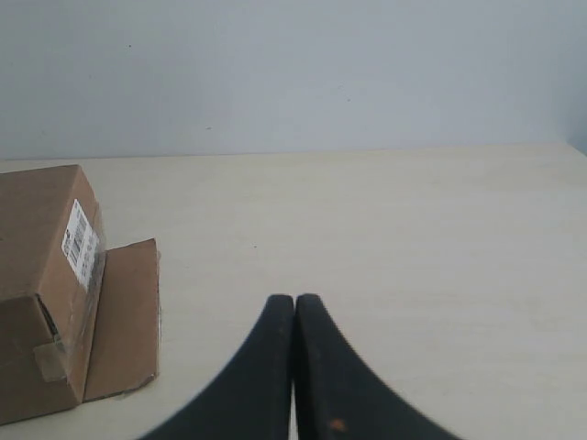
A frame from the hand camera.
1. Which of these is closer to the viewer: pixel column 229, row 409 or pixel column 461, row 282?
pixel column 229, row 409
2. Which is farther from the spot the photo was taken from, the white barcode label at pixel column 81, row 240 or the box at pixel column 41, row 276?
white barcode label
3. What's the depth of pixel column 484, row 14 in this frame (m)?
0.606
4. Depth to pixel column 581, row 238, please. Use m.
0.494
5. I want to know how far pixel column 368, row 228 is from the camera. Use m.
0.518
6. Is pixel column 206, row 30 more distant from the camera than 0.35 m? (yes/no)
yes
